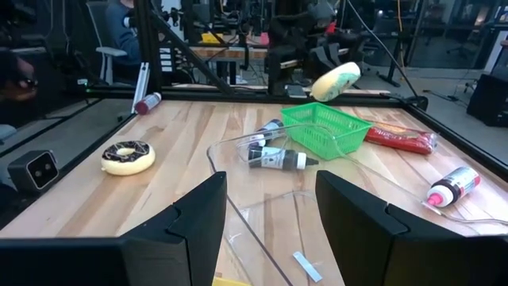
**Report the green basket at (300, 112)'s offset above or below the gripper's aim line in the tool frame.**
Move 8.0 cm down.

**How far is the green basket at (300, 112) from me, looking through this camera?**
Its depth is about 54.2 cm.

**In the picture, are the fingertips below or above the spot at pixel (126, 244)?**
The fingertips appear above the spot at pixel (126, 244) in the picture.

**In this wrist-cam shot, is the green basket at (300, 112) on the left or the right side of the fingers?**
Right, judging by the image.

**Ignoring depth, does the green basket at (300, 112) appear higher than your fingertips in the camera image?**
Yes.

